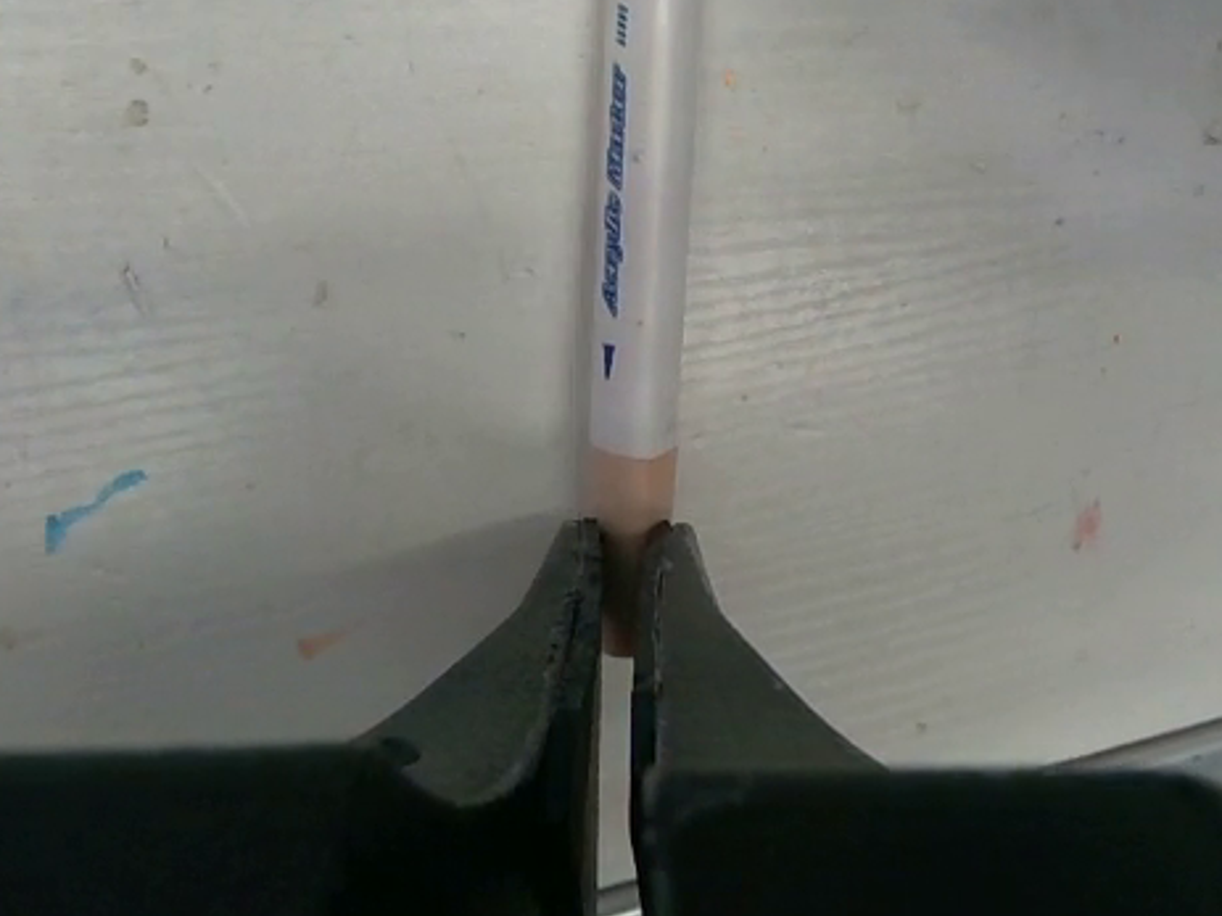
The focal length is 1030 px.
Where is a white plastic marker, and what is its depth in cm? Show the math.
Location: (645, 128)
Edge pixels: (598, 197), (687, 201)
Size in the image = √((687 − 598)² + (201 − 197)²) = 89 px
Physical size ≈ 1.2 cm
Distance from the camera = focal length × physical size / size in the image = 1030 × 1.2 / 89 = 13.9 cm
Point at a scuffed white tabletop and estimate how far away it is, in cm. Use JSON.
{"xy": [151, 260], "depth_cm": 13.5}
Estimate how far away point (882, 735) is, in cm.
18.2
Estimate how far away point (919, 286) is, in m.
0.166
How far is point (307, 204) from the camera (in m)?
0.139
